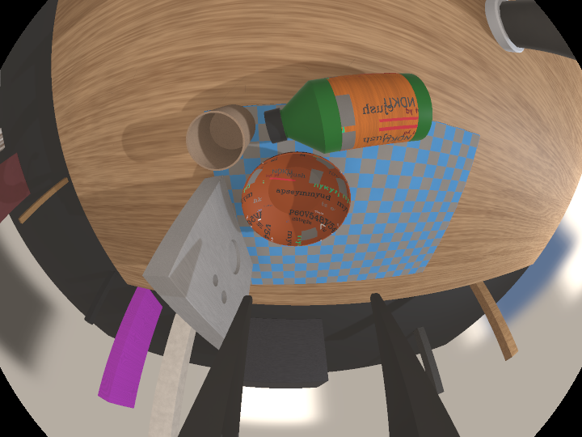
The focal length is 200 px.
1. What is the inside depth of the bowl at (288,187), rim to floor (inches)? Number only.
1.2
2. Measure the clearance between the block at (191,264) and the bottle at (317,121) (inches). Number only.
3.0
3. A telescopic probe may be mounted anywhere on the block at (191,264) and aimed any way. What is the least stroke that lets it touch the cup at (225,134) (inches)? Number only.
1.3
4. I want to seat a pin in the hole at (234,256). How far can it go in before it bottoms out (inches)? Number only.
0.2
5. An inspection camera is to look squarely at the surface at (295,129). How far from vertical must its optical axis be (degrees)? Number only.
39
